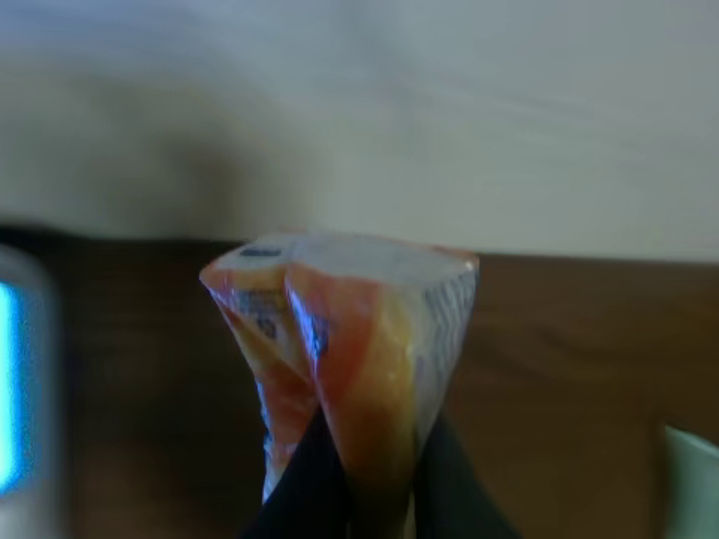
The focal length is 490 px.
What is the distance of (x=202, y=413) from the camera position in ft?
0.877

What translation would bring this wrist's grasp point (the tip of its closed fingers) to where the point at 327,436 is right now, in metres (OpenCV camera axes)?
(-0.008, -0.007, -0.016)

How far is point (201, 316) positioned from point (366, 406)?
0.239 m

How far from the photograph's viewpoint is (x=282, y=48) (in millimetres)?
196

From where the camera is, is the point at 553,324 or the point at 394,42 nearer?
the point at 394,42

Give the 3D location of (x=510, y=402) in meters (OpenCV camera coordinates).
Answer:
(0.112, 0.099, 0.359)

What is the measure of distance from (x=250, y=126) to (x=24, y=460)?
0.185 meters

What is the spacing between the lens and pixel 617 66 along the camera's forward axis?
0.251m

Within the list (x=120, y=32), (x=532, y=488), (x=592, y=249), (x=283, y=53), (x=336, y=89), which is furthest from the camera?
(x=592, y=249)

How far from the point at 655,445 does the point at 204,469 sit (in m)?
0.363

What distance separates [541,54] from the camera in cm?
23.1

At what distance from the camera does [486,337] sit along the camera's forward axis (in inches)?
14.89

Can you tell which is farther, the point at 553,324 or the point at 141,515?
the point at 553,324

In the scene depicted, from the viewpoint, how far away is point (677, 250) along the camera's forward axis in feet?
1.692

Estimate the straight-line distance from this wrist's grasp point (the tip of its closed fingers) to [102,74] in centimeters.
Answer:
17.6

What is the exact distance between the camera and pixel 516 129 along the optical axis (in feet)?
0.917

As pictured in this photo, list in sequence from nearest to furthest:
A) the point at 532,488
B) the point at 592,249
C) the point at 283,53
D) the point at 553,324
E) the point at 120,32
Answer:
the point at 120,32, the point at 283,53, the point at 532,488, the point at 553,324, the point at 592,249

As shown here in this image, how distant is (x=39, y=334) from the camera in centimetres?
25.4

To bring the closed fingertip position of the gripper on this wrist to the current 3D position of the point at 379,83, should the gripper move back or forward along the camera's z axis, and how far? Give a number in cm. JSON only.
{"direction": "forward", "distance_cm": 12.9}

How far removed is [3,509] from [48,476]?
19 millimetres

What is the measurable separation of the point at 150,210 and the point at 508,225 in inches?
10.34

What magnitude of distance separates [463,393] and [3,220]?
295mm

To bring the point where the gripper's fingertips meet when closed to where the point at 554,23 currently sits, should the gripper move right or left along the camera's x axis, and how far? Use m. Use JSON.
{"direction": "right", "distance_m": 0.086}

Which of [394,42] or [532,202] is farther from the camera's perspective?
[532,202]

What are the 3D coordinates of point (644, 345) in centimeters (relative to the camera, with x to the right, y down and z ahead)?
(27.6, 7.3, 45.9)

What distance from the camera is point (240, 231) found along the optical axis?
30.8 cm

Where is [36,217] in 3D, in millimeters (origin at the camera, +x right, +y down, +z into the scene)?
(-167, -27, 254)
